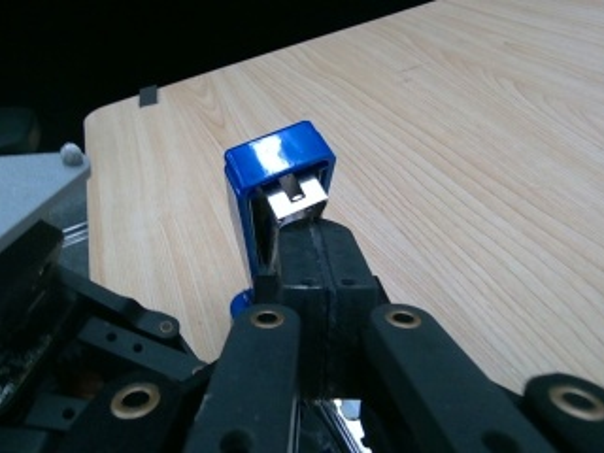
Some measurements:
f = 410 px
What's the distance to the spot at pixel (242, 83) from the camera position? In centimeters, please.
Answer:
Approximately 43.5 cm.
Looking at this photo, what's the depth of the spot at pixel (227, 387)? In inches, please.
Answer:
Looks like 2.2 in.
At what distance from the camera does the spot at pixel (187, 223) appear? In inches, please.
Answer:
Somewhere near 10.9 in.
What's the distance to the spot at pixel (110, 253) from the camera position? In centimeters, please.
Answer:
Somewhere near 26.4 cm.
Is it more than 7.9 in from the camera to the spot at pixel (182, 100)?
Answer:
Yes.
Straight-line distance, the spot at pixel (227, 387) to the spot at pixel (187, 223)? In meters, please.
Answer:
They're about 0.233 m apart.
